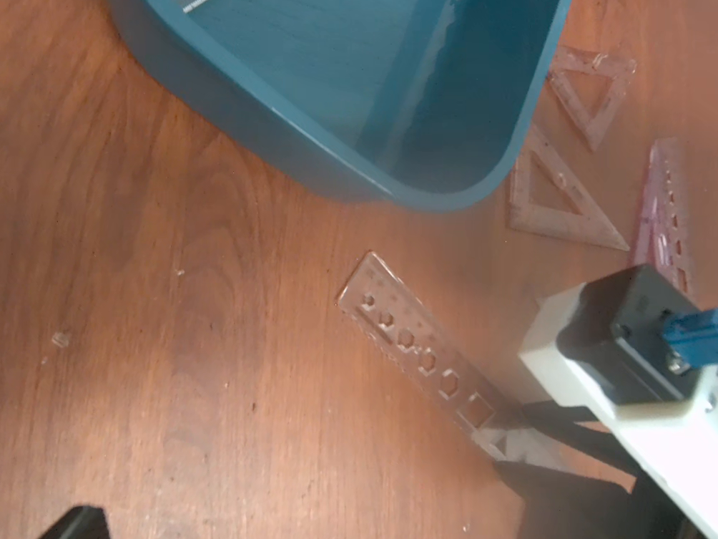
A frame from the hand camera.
I'm trying to figure out how much farther back pixel (322, 340) is than pixel (221, 127). Any idea (metres)? Number only. Answer: 0.036
What's the distance between pixel (322, 340) and pixel (508, 298) (metres)? Number only. Answer: 0.119
Do you think pixel (492, 178) or pixel (593, 146) is closer to the camera? Answer: pixel (492, 178)
Checking: how far is pixel (149, 517) from my camera right now (metres)? Number only. Answer: 0.175
Which has the lower depth value, pixel (159, 236) or pixel (508, 298)? Answer: pixel (159, 236)
